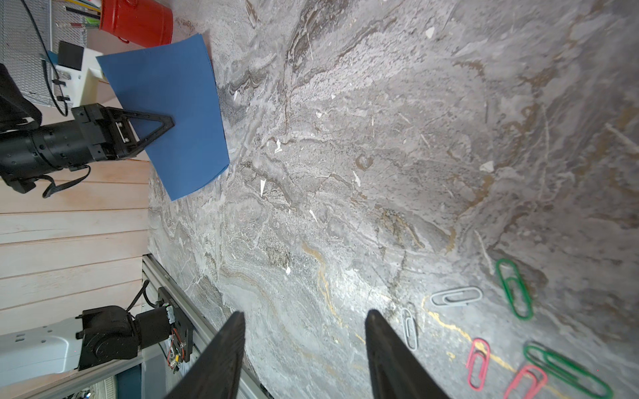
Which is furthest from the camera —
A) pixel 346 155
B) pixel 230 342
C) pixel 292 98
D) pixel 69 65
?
pixel 69 65

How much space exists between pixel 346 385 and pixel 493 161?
0.19 metres

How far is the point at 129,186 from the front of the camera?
2.112 feet

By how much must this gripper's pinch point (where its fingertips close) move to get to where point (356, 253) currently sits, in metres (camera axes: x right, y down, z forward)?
(0.040, -0.007, 0.087)

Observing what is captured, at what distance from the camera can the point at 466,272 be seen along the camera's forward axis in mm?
132

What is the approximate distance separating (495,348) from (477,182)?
0.09 m

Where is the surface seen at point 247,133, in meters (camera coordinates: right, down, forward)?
(-0.078, -0.077, 0.292)

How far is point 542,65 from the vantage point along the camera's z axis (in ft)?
0.36

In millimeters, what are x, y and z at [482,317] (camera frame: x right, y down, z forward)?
(100, 64, 127)

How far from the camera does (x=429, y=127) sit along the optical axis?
0.474 feet

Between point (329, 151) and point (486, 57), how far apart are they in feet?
0.38

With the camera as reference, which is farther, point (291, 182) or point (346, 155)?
point (291, 182)

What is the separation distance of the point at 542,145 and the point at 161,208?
2.167 feet

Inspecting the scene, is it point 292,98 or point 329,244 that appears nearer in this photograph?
point 329,244

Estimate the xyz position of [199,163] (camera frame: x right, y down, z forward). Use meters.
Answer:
(-0.174, -0.050, 0.363)

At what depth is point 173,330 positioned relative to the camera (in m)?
0.45

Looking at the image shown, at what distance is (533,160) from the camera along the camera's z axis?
0.368ft

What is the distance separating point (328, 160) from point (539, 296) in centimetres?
15.3

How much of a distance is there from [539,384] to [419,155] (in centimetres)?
12.6

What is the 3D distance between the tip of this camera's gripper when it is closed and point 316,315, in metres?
0.13

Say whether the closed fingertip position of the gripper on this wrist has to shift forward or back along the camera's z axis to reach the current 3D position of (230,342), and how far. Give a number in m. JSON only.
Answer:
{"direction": "back", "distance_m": 0.018}

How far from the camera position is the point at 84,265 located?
60.1cm

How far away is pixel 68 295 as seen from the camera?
23.15 inches

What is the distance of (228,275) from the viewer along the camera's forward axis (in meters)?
0.33

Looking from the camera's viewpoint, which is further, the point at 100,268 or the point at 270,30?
the point at 100,268

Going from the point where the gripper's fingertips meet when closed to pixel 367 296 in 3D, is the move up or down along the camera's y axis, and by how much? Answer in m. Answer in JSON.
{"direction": "down", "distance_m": 0.022}

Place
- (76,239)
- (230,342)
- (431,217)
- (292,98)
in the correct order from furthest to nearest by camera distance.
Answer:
(76,239)
(292,98)
(431,217)
(230,342)
